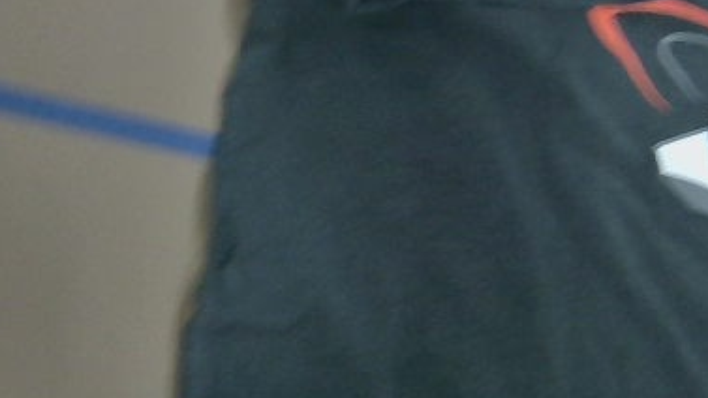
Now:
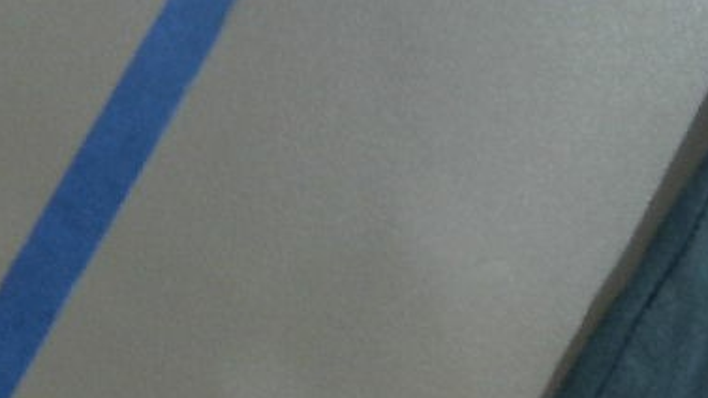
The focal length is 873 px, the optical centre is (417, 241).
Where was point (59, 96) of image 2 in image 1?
out of view
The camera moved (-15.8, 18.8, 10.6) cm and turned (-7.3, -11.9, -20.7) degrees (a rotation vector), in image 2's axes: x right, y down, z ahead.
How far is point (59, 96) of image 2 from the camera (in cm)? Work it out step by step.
Same point in image 1: out of view, so can't triangulate
Depth by eye ≈ 14.2 cm
